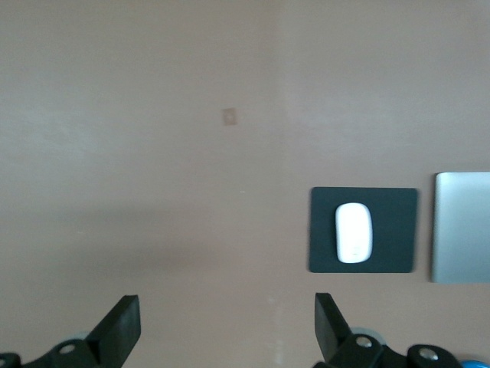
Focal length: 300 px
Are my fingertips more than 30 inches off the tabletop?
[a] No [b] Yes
a
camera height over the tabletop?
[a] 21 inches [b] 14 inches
a
